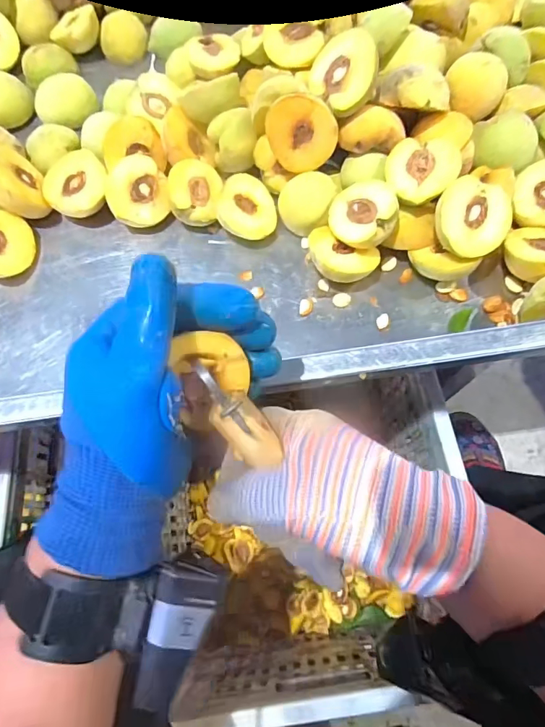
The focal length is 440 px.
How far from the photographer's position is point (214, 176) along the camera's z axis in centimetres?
42.0

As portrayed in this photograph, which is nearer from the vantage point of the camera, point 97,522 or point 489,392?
point 97,522

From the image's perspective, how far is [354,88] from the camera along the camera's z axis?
0.367 meters

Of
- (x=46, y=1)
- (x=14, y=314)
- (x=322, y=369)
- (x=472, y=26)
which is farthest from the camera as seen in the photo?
(x=46, y=1)

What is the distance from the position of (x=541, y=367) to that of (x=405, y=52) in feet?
1.873

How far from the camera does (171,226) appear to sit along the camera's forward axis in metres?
0.432

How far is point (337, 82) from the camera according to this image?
37.1 centimetres

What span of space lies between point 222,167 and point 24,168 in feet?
0.608

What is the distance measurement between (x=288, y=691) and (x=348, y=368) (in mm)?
337

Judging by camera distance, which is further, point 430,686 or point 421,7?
point 421,7

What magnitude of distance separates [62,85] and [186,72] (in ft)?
0.431

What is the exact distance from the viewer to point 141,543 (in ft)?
0.719

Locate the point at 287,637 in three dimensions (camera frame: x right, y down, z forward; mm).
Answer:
(20, 371, 600)

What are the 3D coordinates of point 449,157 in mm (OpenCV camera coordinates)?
(144, -167, 360)

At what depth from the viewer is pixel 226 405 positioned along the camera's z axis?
0.226m

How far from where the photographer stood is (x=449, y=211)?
0.348 metres

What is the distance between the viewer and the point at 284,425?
0.237m

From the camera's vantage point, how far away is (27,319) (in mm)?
402

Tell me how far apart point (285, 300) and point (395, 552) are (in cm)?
24.7

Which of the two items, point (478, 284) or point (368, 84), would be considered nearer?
point (368, 84)

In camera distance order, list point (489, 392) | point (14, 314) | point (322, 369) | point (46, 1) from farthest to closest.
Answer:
point (489, 392) → point (46, 1) → point (14, 314) → point (322, 369)

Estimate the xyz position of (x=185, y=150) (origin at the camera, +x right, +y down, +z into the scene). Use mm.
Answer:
(-82, -200, 416)
